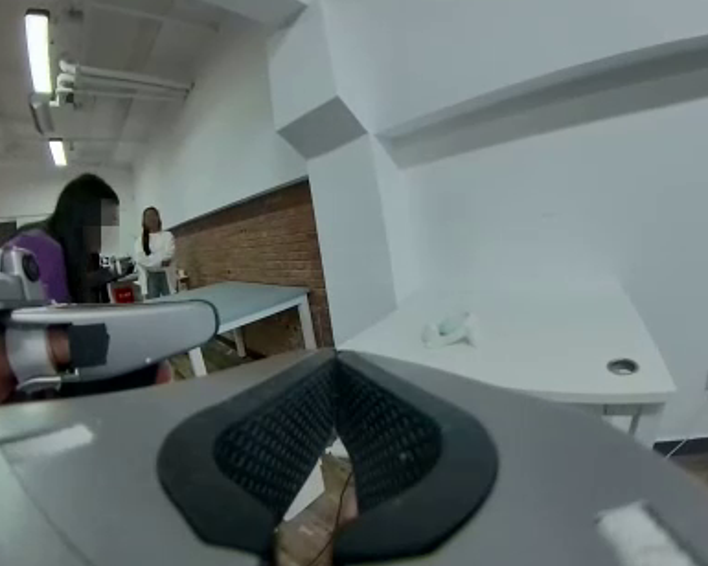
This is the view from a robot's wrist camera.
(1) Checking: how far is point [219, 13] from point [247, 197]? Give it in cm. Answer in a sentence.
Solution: distance from point [219, 13] to point [247, 197] is roughly 178.5 centimeters
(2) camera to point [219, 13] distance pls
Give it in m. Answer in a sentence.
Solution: Point [219, 13] lies at roughly 1.531 meters from the camera.
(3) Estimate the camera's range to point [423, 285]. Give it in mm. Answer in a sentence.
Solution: Seen from the camera, point [423, 285] lies at a depth of 1241 millimeters.
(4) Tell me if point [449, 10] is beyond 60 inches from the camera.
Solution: no
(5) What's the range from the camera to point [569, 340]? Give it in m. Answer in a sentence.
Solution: The distance from the camera to point [569, 340] is 0.614 meters.
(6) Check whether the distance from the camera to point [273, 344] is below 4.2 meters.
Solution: yes
